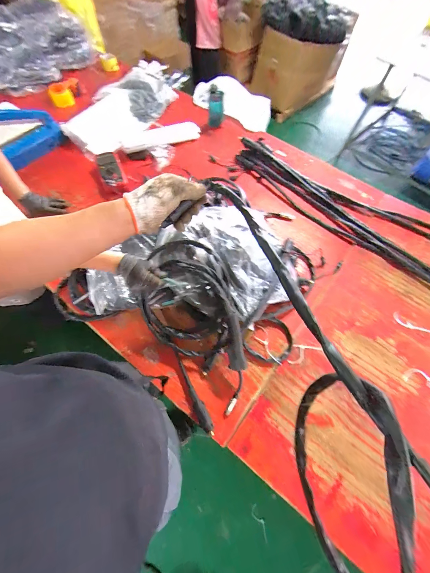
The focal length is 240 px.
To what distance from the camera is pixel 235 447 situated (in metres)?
0.634

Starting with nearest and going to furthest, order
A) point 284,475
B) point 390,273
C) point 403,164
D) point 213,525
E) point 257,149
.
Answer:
point 284,475 → point 390,273 → point 257,149 → point 213,525 → point 403,164

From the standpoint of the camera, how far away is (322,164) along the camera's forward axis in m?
1.116

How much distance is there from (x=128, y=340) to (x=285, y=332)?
49.5cm

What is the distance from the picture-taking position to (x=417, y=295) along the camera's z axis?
83.4 centimetres

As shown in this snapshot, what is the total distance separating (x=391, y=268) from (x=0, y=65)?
1922 millimetres

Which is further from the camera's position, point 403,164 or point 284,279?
point 403,164

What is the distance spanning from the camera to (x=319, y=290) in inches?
33.11

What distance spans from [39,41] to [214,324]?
63.39 inches

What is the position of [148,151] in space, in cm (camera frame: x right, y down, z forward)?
(-29.6, -60.6, 107.1)

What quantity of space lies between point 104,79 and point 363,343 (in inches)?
73.51

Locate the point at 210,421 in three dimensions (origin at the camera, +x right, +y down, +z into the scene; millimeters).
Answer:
(-12, 357, 630)

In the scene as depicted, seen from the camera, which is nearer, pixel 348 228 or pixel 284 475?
pixel 284 475

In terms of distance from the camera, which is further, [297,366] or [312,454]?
[297,366]

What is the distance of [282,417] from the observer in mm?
659

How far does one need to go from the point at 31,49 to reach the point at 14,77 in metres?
0.158

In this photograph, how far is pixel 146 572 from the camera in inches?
42.97

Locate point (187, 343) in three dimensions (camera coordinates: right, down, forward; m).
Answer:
(-0.082, 0.168, 0.704)

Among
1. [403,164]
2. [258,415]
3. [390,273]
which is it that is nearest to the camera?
[258,415]

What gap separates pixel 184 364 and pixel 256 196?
2.360ft

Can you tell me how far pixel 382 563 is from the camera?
0.517 meters

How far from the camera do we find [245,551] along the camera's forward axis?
109.7cm

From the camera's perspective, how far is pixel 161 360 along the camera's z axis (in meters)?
0.714
